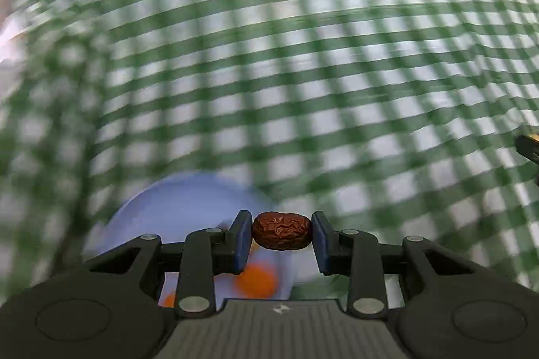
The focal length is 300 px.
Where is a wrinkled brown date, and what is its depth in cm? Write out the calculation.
Pixel: (279, 231)
Endpoints: (280, 250), (283, 213)
Span in the image = √((283 − 280)² + (250 − 213)²) = 37 px
Real span ≈ 1.8 cm
Depth = focal length × real span / span in the image = 300 × 1.8 / 37 = 14.6 cm
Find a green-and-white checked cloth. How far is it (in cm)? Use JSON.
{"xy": [348, 48], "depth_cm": 45.4}
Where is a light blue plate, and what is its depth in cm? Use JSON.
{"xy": [180, 204], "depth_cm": 30.5}
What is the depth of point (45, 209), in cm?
23.4
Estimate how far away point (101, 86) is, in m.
0.418
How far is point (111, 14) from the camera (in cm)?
42.1
